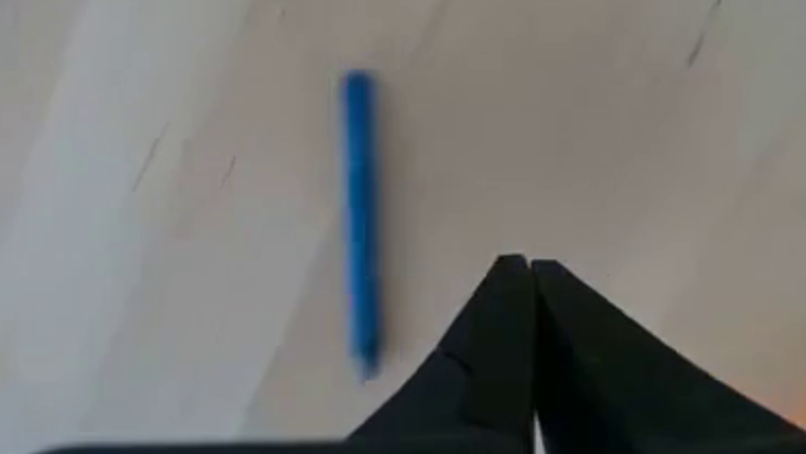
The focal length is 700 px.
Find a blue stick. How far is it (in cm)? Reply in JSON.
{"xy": [359, 217], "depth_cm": 19.3}
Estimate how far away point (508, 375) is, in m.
0.07
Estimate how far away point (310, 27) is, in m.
0.19
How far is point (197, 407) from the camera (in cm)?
21.1
